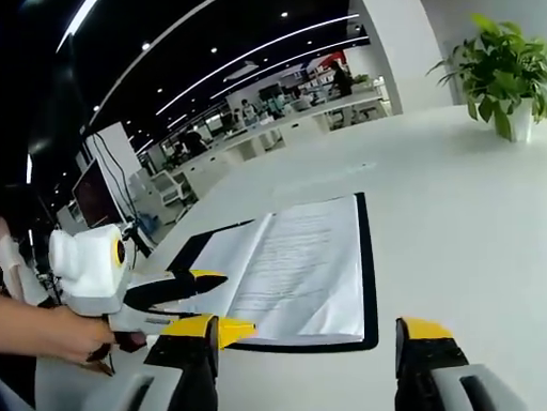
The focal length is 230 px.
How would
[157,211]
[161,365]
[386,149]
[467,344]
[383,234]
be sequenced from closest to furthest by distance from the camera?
[161,365]
[467,344]
[383,234]
[386,149]
[157,211]

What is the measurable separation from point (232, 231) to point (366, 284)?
1.175 feet

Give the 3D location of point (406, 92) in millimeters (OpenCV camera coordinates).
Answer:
(1513, -1389, 2093)

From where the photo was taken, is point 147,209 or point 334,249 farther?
point 147,209

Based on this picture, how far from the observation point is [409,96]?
210.5cm

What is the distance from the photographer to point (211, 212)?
748 millimetres

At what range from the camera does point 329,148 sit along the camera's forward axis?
2.676ft

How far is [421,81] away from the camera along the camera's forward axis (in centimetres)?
195.8

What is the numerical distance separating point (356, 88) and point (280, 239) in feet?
14.635

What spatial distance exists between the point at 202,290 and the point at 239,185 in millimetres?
666

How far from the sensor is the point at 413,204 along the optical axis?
323mm

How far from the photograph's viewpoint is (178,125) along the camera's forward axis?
530.9cm

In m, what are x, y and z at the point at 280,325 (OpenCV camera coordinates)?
(0.005, 0.137, 0.232)

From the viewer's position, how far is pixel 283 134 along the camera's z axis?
2484 mm

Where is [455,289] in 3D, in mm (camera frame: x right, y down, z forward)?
(192, 87, 169)

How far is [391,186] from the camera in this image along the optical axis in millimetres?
403

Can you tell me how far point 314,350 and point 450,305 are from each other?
0.151 m

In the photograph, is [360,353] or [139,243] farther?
[139,243]

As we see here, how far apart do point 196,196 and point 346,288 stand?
3340mm

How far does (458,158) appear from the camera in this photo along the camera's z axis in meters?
0.378

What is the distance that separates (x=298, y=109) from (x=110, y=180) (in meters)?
3.604

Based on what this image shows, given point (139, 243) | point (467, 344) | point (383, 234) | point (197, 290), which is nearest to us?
point (467, 344)

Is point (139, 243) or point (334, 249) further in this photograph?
point (139, 243)
